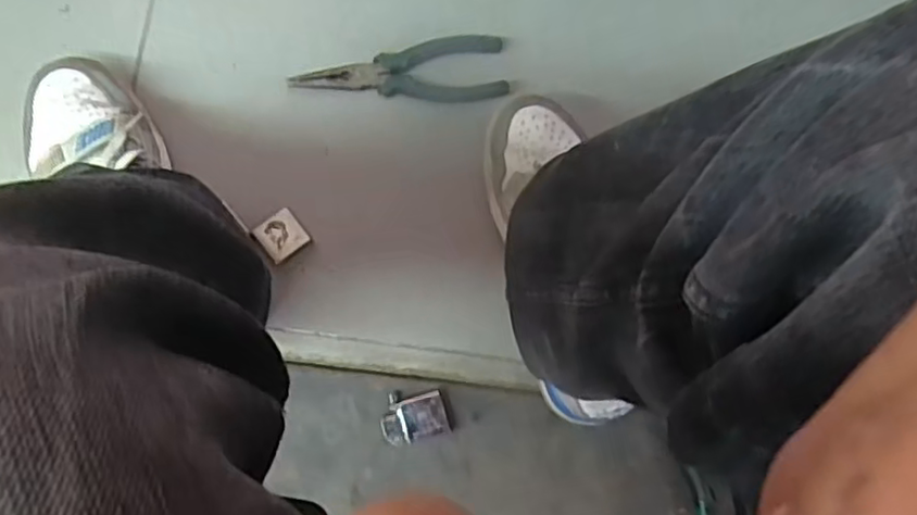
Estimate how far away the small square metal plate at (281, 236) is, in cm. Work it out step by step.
Edges: (264, 249), (299, 222)
Actual span across the line of sight ≈ 3.8 cm
Apparent span = sqrt((299 - 264)^2 + (249 - 222)^2) = 44 px
Focal length ≈ 710 px
Distance from the camera = focal length * actual span / apparent span = 710 * 3.8 / 44 = 61.3 cm
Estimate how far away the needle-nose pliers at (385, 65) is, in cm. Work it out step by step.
Edges: (288, 79), (508, 92)
Actual span across the line of sight ≈ 20.1 cm
Apparent span = sqrt((508 - 288)^2 + (92 - 79)^2) = 220 px
Distance from the camera = focal length * actual span / apparent span = 710 * 20.1 / 220 = 64.9 cm
